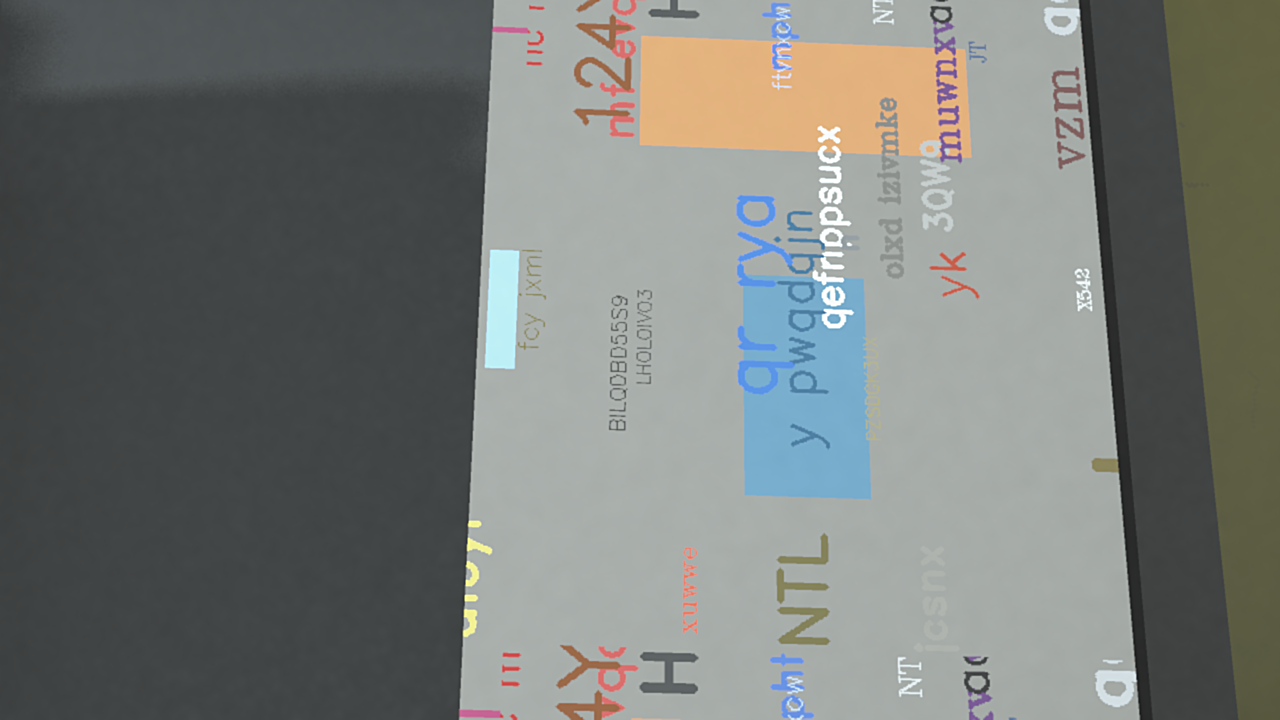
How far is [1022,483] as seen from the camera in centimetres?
19.3

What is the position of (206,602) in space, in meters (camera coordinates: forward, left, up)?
(0.369, 0.078, -0.044)

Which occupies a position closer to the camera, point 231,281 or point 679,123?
point 679,123

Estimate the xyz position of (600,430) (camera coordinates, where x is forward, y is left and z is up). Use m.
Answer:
(0.193, 0.004, -0.007)

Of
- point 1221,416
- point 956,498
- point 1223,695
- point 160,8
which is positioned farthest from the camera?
point 160,8

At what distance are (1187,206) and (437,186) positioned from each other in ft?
0.490

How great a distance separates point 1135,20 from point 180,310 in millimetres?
185

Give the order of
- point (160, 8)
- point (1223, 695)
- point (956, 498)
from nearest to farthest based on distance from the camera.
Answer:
point (956, 498), point (1223, 695), point (160, 8)

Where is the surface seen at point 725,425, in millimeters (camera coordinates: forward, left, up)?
(194, -8, -6)

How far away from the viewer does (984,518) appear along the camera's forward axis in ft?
0.628

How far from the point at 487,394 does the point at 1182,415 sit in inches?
5.89

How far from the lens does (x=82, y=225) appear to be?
0.399 metres

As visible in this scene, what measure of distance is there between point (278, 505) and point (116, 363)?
4.3cm

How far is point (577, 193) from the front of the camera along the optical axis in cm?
20.3

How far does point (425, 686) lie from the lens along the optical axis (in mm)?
363

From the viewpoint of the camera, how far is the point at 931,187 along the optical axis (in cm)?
20.5

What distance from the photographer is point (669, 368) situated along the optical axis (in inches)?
7.71

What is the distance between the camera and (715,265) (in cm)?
20.0

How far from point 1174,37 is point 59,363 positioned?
233mm

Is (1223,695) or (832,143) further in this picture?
(1223,695)

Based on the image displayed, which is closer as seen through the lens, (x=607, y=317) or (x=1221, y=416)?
(x=607, y=317)

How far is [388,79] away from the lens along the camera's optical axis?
1.353 ft

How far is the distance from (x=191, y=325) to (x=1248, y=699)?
0.682ft
